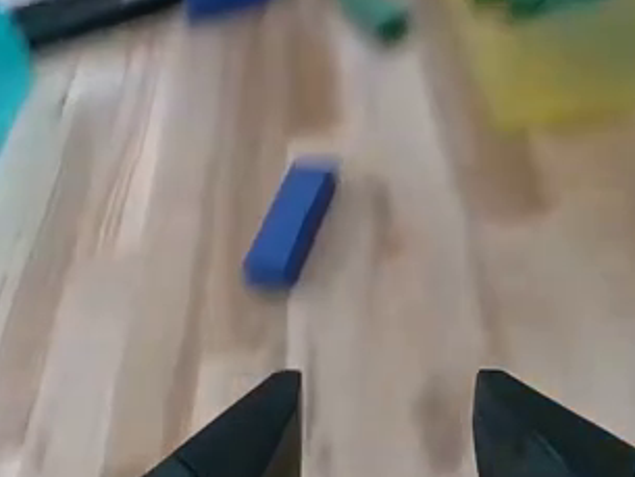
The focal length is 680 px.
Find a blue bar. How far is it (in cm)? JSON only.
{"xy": [290, 221], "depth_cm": 33.8}
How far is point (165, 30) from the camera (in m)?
0.535
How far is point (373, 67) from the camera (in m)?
0.424
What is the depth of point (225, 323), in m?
0.329
